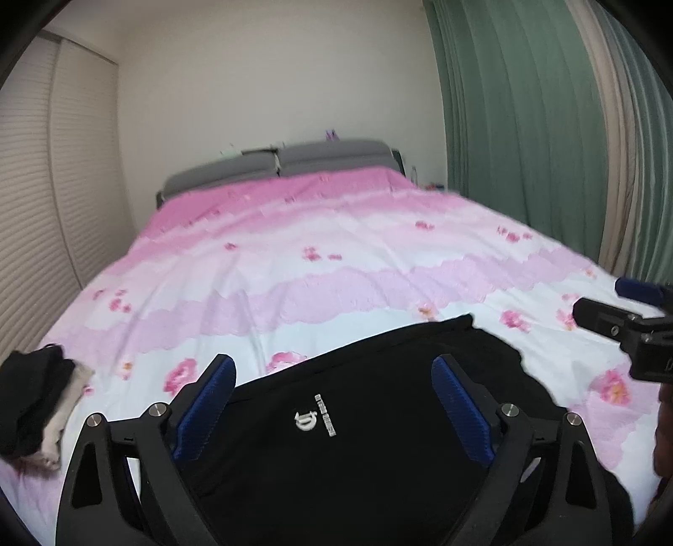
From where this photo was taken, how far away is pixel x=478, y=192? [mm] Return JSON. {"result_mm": 1710}
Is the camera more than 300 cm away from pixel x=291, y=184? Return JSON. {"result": false}
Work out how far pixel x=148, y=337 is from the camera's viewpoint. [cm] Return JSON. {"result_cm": 39.3}
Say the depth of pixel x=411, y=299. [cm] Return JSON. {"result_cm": 43.4}
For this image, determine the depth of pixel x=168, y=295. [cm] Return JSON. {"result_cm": 50.0}
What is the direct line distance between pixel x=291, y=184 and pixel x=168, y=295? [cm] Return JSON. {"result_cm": 102.0}
